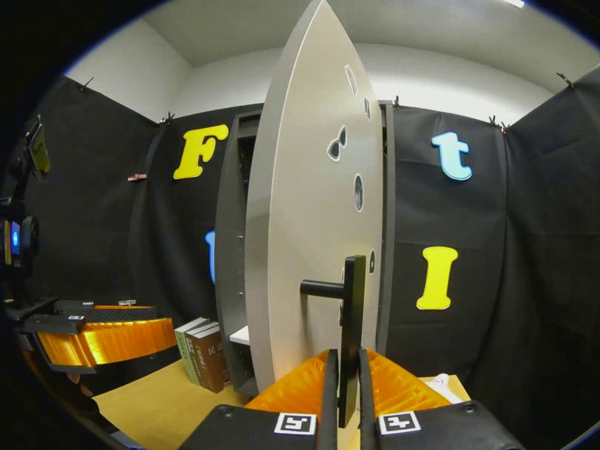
<question>The spot at x=459, y=374: less than 200 centimetres from camera? Return JSON.</question>
<answer>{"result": true}</answer>
<question>What's the camera's distance to the spot at x=427, y=204 (centimeters)? Return JSON.</question>
<answer>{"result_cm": 84.3}</answer>
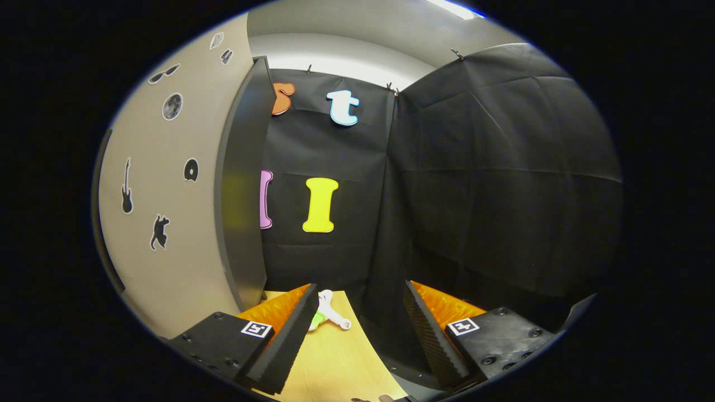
<question>The spot at x=229, y=274: less than 50 centimetres from camera? Return JSON.</question>
<answer>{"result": true}</answer>
<question>What's the camera's distance to the spot at x=268, y=182 (centimeters)? Return JSON.</question>
<answer>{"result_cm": 73.1}</answer>
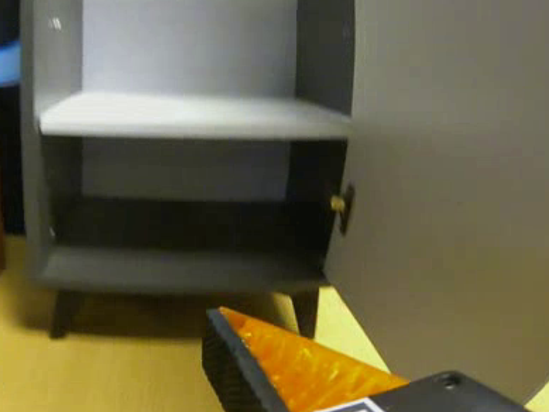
<question>The spot at x=61, y=264: less than 100 centimetres from camera? Return JSON.</question>
<answer>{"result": true}</answer>
<question>What's the camera's distance to the spot at x=428, y=359 (centimeters)? Return JSON.</question>
<answer>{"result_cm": 33.3}</answer>
